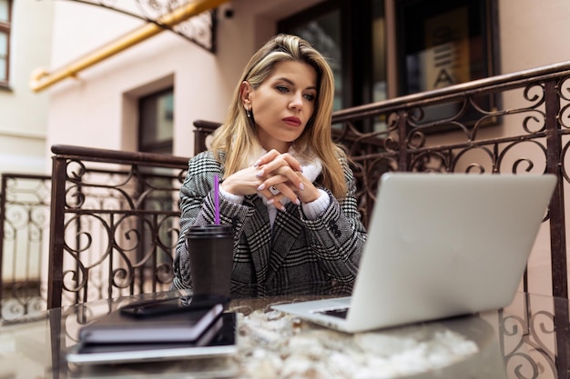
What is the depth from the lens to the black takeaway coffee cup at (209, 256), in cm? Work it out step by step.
Edge pixels: (209, 224), (209, 295)
True span parallel to the image plane ≈ 12.0 cm
Span in the image = 295 - 224 = 71 px
Focal length ≈ 480 px
Depth = focal length * true span / span in the image = 480 * 12.0 / 71 = 81.1 cm
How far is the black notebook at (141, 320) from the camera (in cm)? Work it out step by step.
Edge pixels: (88, 323), (215, 321)
True span parallel to the image plane ≈ 13.6 cm
Span in the image = sqrt((215 - 88)^2 + (323 - 321)^2) = 127 px
Depth = focal length * true span / span in the image = 480 * 13.6 / 127 = 51.4 cm
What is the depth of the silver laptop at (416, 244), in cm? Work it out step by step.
Edge pixels: (274, 307), (556, 178)
True span parallel to the image plane ≈ 38.3 cm
Span in the image = sqrt((556 - 274)^2 + (307 - 178)^2) = 310 px
Depth = focal length * true span / span in the image = 480 * 38.3 / 310 = 59.3 cm
